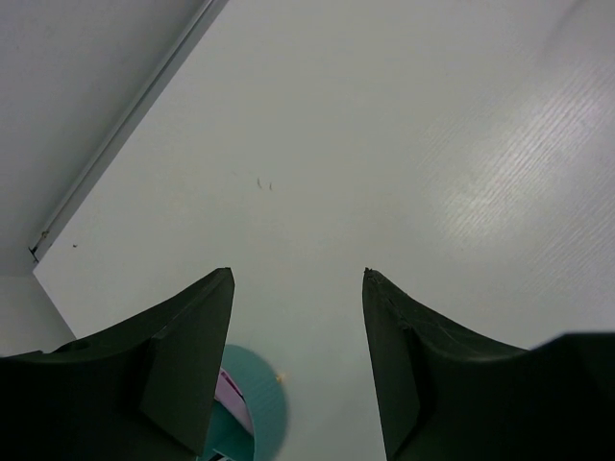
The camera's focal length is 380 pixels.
> What's the depth to the teal cup @ (264,414)? Report lengths in inches.
Looks like 14.2 in.
> What depth would a depth sensor at the camera report for the spot at pixel (130,322)? Report lengths in inches.
It's about 3.6 in away.
> Which is closest to the camera between the spot at pixel (148,427) and the spot at pixel (229,36)?
The closer one is the spot at pixel (148,427).
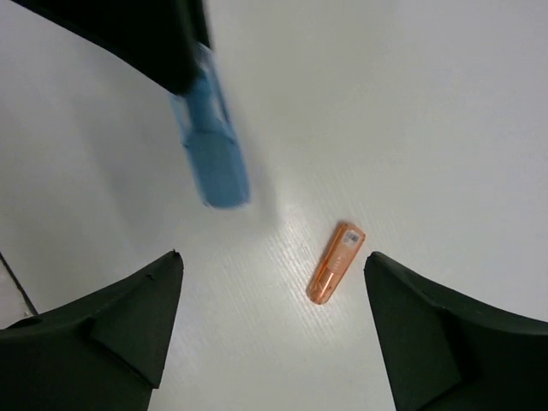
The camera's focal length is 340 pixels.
> What's the depth to the spot at pixel (394,59)? Report lengths in inches.
Looks like 12.9 in.
> What depth would a depth sensor at the camera report for the orange highlighter @ (336,264)? Report lengths in inches.
It's about 12.9 in away.
> Which is closest to the camera between the spot at pixel (458,162) and the spot at pixel (128,80)?
The closer one is the spot at pixel (128,80).
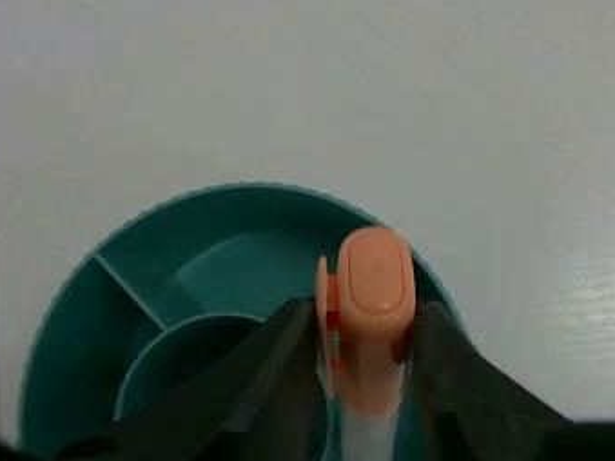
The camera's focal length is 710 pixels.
> What's the depth to the peach highlighter @ (370,304)? Report lengths in inches.
Looks like 5.1 in.
> What depth would a depth sensor at the camera report for the spot at pixel (392,282)? Report lengths in inches.
It's about 5.2 in away.
> Which is closest to the camera between the spot at pixel (144,371) and the spot at pixel (53,173)?
The closer one is the spot at pixel (144,371).
